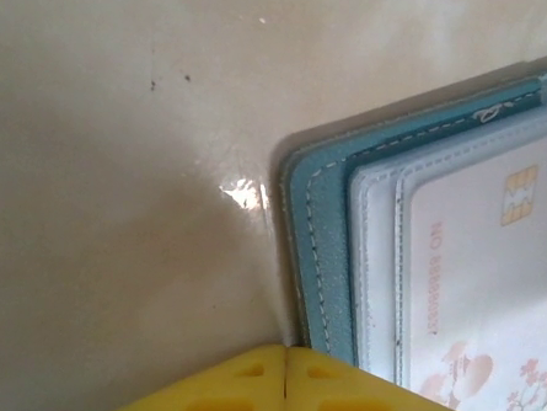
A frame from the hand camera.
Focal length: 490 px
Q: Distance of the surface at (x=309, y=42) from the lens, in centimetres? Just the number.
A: 7.1
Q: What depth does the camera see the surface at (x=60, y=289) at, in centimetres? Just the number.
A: 6.8
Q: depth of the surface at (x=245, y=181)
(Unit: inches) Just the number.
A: 3.0
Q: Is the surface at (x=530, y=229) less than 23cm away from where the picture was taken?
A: yes
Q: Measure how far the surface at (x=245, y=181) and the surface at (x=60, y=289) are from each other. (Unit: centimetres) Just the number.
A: 3.0
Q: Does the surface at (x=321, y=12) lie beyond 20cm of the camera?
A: no
